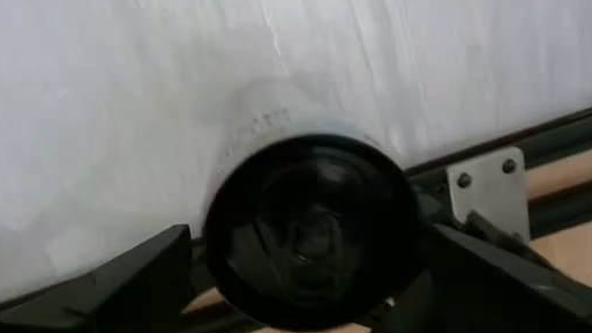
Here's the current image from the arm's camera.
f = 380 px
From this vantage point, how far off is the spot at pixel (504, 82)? about 0.260m
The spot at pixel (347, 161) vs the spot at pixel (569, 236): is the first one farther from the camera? no
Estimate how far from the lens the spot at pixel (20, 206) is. about 0.243m
